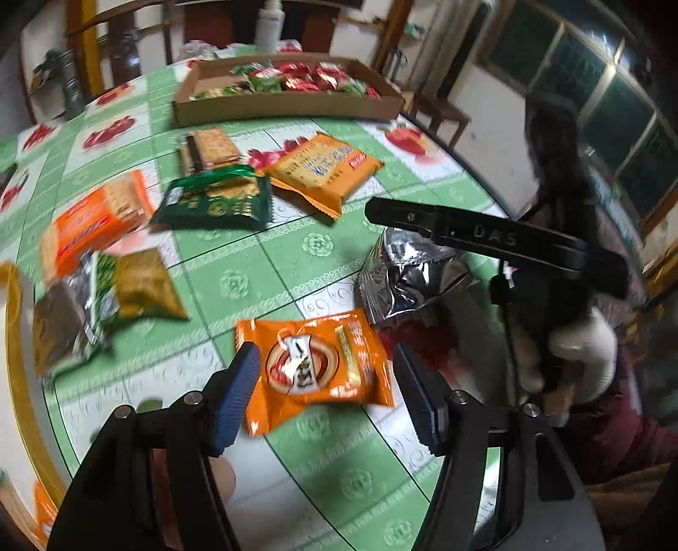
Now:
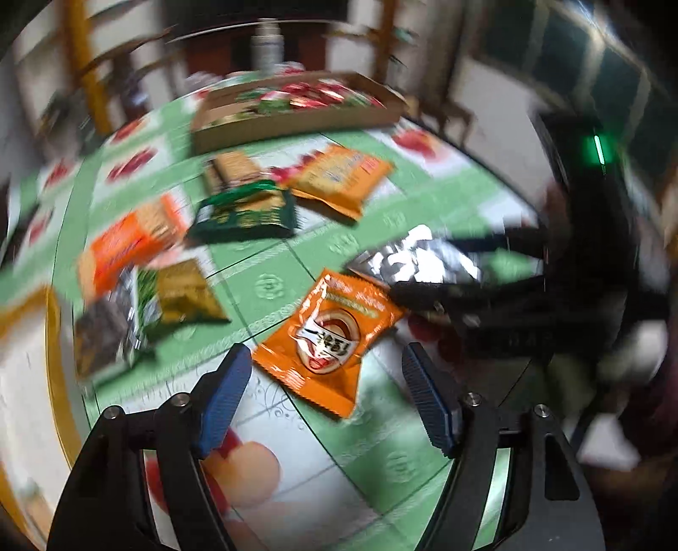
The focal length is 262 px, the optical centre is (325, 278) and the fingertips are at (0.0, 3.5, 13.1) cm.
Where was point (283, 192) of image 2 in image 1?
[260, 179]
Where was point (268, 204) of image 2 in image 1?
[242, 192]
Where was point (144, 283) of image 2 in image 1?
[103, 272]
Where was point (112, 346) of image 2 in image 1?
[69, 338]
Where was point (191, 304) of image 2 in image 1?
[150, 298]
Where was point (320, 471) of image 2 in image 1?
[275, 483]
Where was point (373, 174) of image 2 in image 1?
[359, 170]
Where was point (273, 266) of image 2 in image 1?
[240, 261]
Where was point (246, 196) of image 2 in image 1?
[221, 181]
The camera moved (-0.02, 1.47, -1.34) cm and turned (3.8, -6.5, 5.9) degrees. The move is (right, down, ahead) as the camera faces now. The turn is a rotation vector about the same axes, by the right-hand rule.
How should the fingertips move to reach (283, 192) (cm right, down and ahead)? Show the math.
Match in image 1: (260, 179)
Lens distortion: too large to triangulate
Depth ≈ 22.7 cm
Right of the camera ≈ -3.9 cm
Down from the camera ≈ -7.8 cm
Offset = (right, down, depth) - fingertips = (-3.9, -7.8, 22.7) - (0.0, 3.5, 13.1) = (-3.9, -11.3, 9.6) cm
Between the fingers? no
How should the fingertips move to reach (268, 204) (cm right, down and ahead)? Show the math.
Match in image 1: (242, 192)
Lens distortion: too large to triangulate
Depth ≈ 21.4 cm
Right of the camera ≈ -4.9 cm
Down from the camera ≈ -6.3 cm
Offset = (right, down, depth) - fingertips = (-4.9, -6.3, 21.4) - (0.0, 3.5, 13.1) = (-4.9, -9.8, 8.3) cm
Between the fingers? no
